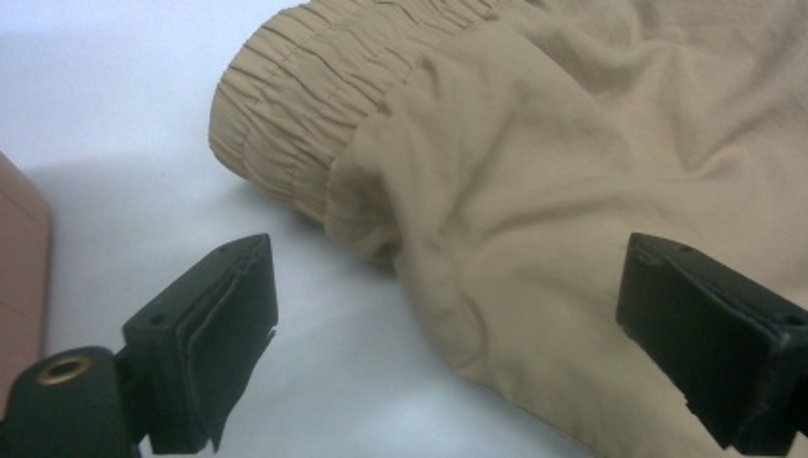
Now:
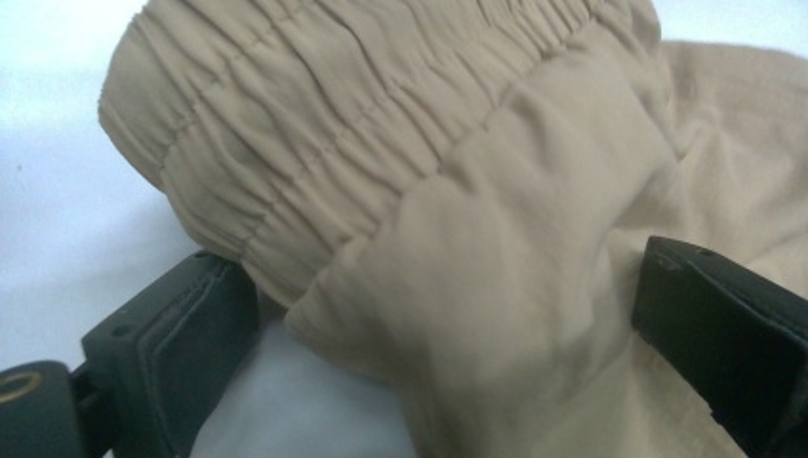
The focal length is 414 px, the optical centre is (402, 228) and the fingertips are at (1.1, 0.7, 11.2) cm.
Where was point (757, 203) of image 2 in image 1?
[719, 97]
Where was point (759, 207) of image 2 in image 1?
[721, 100]
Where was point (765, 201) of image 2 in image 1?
[728, 93]
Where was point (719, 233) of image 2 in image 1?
[683, 130]
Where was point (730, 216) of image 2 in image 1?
[693, 112]
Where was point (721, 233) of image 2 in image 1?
[685, 130]
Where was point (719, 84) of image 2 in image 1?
[678, 7]
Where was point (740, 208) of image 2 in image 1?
[702, 106]
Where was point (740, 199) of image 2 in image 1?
[703, 97]
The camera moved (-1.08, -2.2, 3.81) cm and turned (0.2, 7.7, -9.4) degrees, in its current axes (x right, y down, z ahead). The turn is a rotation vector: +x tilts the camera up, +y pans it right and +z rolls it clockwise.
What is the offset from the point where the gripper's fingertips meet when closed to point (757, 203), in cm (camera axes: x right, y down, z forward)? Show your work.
In image 1: (719, 97)
Lens distortion: small
Corrected for the turn = (719, 97) rotated by (-0.2, -7.7, 9.4) degrees = (653, 155)
Shift in x = 653 - 757 = -104 px
Pixels from centre = 653 - 402 = 251 px
Depth = (focal length * move right - pixels from centre * move ahead) / shift = (414 * (-1.08) - 251 * 3.81) / (-104) = (-447.12 - 956.31) / (-104) = -1403.43 / (-104) = 13.5 cm
Right of the camera = (x - centre x) * depth / focal length = (757 - 402) * 13.5 / 414 = 11.6 cm
Down from the camera = (y - centre y) * depth / focal length = (203 - 228) * 13.5 / 414 = -0.8 cm
Offset = (right, down, depth) - fingertips = (11.6, -0.8, 13.5) - (1.1, 0.7, 11.2) = (10.5, -1.5, 2.3) cm
Would closing now pinch that exact spot? no
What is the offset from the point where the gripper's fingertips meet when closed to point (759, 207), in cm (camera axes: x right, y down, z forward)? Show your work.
In image 1: (721, 100)
Lens distortion: small
Corrected for the turn = (721, 100) rotated by (-0.2, -7.7, 9.4) degrees = (655, 158)
Shift in x = 655 - 759 = -104 px
Pixels from centre = 655 - 402 = 253 px
Depth = (focal length * move right - pixels from centre * move ahead) / shift = (414 * (-1.08) - 253 * 3.81) / (-104) = (-447.12 - 963.93) / (-104) = -1411.05 / (-104) = 13.6 cm
Right of the camera ~ 11.9 cm
Down from the camera ~ -0.7 cm
Offset = (right, down, depth) - fingertips = (11.9, -0.7, 13.6) - (1.1, 0.7, 11.2) = (10.8, -1.4, 2.4) cm
Would closing now pinch that exact spot? no
